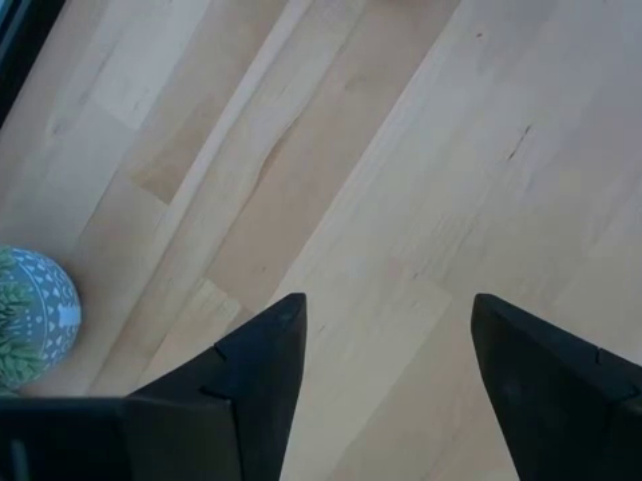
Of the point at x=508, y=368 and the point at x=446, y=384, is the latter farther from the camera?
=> yes
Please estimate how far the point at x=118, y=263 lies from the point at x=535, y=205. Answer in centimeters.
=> 27.5 cm
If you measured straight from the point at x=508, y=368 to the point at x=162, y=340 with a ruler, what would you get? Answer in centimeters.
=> The distance is about 26.4 cm.
